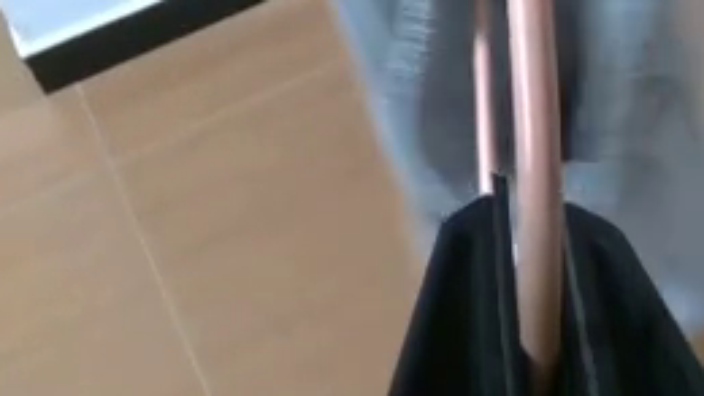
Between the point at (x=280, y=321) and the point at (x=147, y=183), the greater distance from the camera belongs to the point at (x=147, y=183).
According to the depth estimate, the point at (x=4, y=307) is 5.2 feet from the camera.
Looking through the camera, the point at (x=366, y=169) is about 5.1 feet away.
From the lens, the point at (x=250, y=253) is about 5.0 feet away.
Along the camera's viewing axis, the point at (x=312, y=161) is 5.2 feet out.
